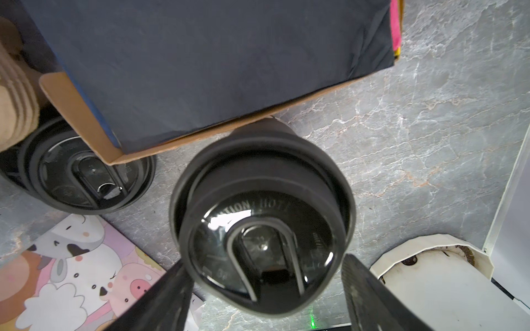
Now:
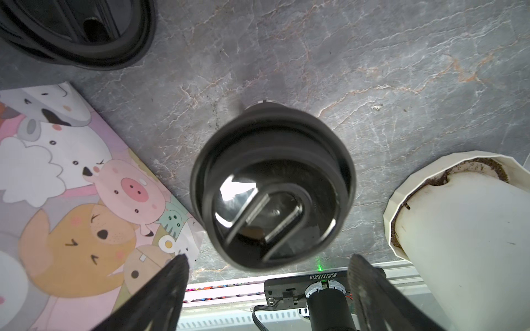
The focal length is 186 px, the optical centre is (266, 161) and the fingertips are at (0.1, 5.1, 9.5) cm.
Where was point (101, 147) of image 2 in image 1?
[114, 259]
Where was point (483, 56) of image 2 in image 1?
[431, 169]
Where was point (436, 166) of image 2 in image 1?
[406, 247]
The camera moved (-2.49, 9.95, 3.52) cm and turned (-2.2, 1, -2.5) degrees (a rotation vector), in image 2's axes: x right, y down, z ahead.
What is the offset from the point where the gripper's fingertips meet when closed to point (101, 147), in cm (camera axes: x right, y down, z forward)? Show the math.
Same point in image 1: (114, 259)
Lens distortion: small, but non-square pixels can throw off triangulation
Depth: about 17.4 cm
Right of the camera = (x - centre x) * depth / focal length = (101 - 266) * 17.4 / 186 = -15.4 cm
Down from the camera = (y - centre y) * depth / focal length = (147 - 161) * 17.4 / 186 = -1.3 cm
From the fingertips = (right, down, depth) - fingertips = (-15.4, -1.3, 17.4) - (0.1, 5.1, 9.5) = (-15.5, -6.4, 7.9) cm
Between the fingers? no
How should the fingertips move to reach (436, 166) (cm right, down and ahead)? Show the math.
Same point in image 1: (406, 247)
Lens distortion: small, but non-square pixels can throw off triangulation
Depth: about 21.1 cm
Right of the camera = (x - centre x) * depth / focal length = (436 - 266) * 21.1 / 186 = 19.3 cm
Down from the camera = (y - centre y) * depth / focal length = (166 - 161) * 21.1 / 186 = 0.6 cm
From the fingertips = (right, down, depth) - fingertips = (19.3, 0.6, 21.1) - (0.1, 5.1, 9.5) = (19.2, -4.5, 11.6) cm
Between the fingers? no
